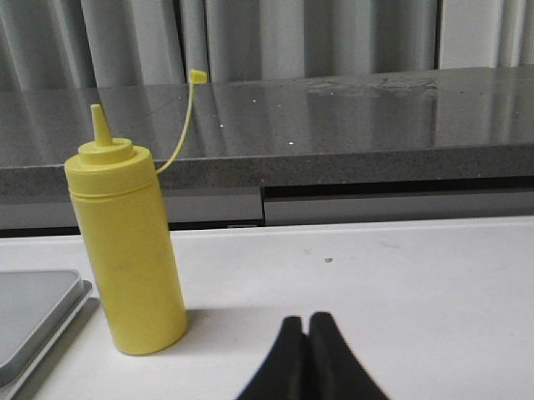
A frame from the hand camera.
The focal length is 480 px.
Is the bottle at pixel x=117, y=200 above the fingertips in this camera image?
yes
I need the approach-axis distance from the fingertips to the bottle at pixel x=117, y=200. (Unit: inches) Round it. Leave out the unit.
9
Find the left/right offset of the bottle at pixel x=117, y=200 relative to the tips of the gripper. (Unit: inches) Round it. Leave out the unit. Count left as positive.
+5
